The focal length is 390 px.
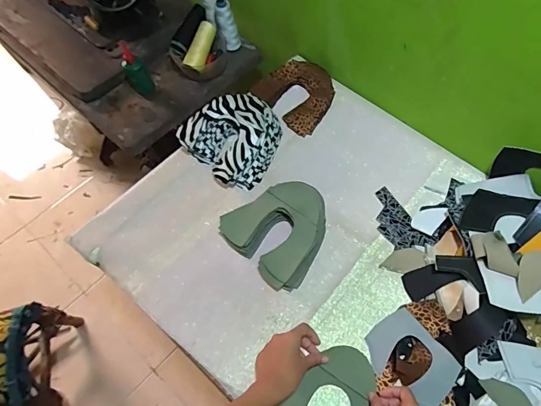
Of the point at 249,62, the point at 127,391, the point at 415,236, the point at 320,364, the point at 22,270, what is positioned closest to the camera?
the point at 320,364

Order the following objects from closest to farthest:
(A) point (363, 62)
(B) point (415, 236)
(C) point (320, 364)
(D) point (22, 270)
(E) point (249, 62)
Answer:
(C) point (320, 364) < (B) point (415, 236) < (A) point (363, 62) < (E) point (249, 62) < (D) point (22, 270)

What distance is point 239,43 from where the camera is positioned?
3.130 ft

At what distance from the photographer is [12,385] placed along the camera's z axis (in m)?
1.045

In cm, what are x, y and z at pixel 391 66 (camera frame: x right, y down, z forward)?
(23.3, -25.9, 72.8)

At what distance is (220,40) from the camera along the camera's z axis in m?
0.918

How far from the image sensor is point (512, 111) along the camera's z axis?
1.898ft

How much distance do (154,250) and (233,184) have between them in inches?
7.34

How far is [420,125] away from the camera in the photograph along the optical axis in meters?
0.767

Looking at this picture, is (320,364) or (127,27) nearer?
(320,364)

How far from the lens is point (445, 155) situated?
2.441 feet

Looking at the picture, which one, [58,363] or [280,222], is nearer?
[280,222]

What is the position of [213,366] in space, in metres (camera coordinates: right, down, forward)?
(-0.085, 0.254, 0.620)

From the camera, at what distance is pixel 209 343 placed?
2.107ft

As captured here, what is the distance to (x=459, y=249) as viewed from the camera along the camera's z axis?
0.631 meters

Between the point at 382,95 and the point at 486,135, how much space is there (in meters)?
0.238

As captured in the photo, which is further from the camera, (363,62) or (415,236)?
(363,62)

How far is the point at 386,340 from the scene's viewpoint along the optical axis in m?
0.596

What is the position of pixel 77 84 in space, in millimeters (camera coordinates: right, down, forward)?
(-416, -260, 948)

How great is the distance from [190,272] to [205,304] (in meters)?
0.066

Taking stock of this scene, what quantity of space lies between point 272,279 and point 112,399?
986 mm

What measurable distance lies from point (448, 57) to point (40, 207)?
1673 millimetres

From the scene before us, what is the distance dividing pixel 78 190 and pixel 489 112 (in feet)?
5.332
